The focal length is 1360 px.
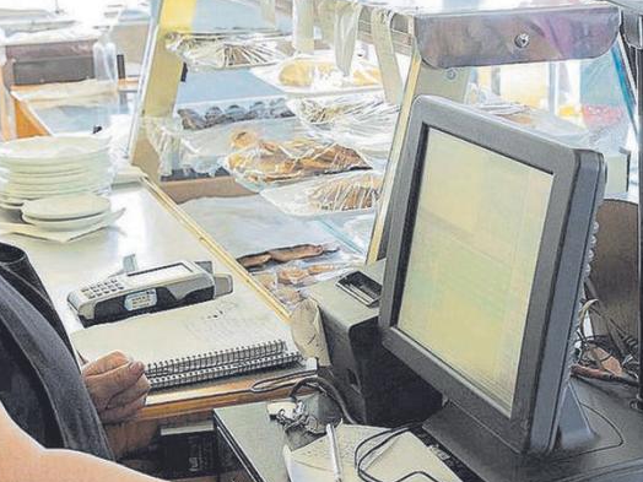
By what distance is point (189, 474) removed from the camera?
6.44 feet

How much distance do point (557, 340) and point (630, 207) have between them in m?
0.46

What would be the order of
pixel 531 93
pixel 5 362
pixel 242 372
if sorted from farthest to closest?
1. pixel 531 93
2. pixel 242 372
3. pixel 5 362

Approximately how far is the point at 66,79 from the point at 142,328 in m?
2.26

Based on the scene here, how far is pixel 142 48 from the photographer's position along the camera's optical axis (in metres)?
4.32

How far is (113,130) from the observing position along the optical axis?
3.71 metres

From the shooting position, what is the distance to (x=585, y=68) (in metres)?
2.23

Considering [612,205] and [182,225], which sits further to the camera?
[182,225]

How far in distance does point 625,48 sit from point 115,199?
1.37m

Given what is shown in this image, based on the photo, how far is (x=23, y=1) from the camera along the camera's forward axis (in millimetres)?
4959

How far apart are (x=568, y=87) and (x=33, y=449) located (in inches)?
54.8

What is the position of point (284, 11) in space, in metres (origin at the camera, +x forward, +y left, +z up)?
(2.44, 0.07, 0.41)

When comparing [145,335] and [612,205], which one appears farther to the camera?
[145,335]

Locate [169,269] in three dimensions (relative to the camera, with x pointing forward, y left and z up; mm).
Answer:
(2333, 254, -48)

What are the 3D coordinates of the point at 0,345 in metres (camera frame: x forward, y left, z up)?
(1.35, 0.31, -0.10)

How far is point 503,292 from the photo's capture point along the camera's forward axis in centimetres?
131

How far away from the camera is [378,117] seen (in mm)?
2650

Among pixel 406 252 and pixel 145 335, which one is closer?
pixel 406 252

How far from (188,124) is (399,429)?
1.85m

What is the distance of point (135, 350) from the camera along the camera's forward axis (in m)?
2.05

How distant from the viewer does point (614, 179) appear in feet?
7.40

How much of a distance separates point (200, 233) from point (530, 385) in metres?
1.62

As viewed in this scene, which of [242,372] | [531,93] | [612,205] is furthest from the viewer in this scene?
[531,93]
